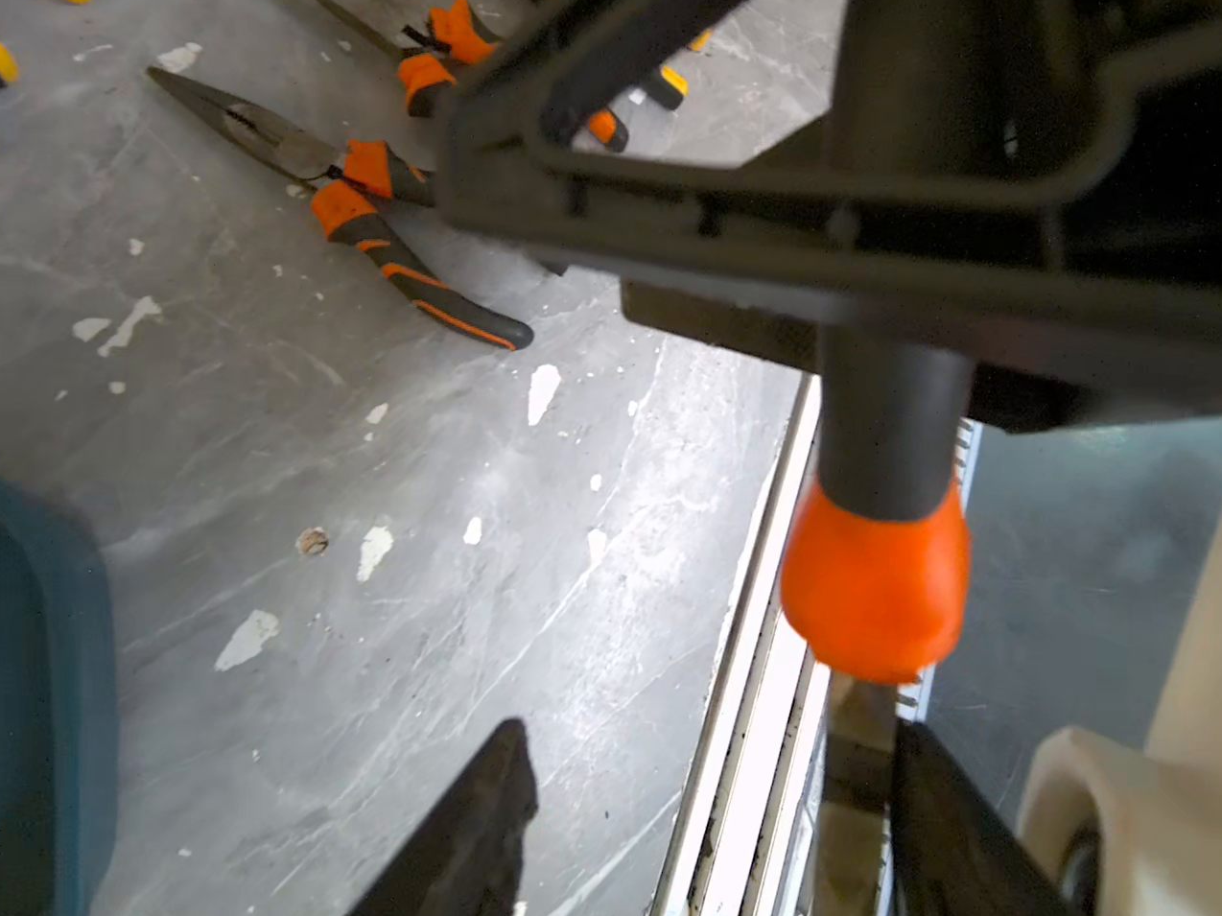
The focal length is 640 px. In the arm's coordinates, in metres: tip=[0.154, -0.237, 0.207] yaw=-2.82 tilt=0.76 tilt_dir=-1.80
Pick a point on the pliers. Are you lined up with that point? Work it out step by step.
Pliers: at (362, 169)
Going straight down, the gripper lands at: (493, 591)
Error right in the picture ~ -0.060 m
Error up in the picture ~ 0.157 m
Picture right, in the arm's axes = (cos(yaw), sin(yaw)) = (cos(-2.82), sin(-2.82)) = (-0.949, -0.316)
Picture up, in the arm's axes = (-sin(yaw), cos(yaw)) = (0.316, -0.949)
Move = error right * picture right + error up * picture up = -0.060 * (-0.949, -0.316) + 0.157 * (0.316, -0.949) = (0.107, -0.130) m
Goal = tip + move = (0.154, -0.237) + (0.107, -0.130) = (0.261, -0.367) m
Length of the move = sqrt(0.107**2 + (-0.130)**2) = 0.168 m
Lined up (within 0.02 m)? 0.168 >= 0.02, so no
